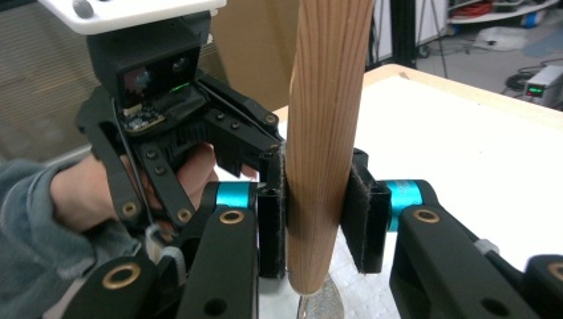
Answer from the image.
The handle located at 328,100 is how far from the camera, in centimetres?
The camera is 7 centimetres from the handle located at 328,100.
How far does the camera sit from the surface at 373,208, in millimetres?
The depth is 78 millimetres.
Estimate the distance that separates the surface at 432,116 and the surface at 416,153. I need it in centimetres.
Approximately 10 centimetres.
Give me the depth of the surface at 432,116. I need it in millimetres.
The camera is 445 millimetres from the surface at 432,116.
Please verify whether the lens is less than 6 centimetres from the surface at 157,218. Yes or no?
No
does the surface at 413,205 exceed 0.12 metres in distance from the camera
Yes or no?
No
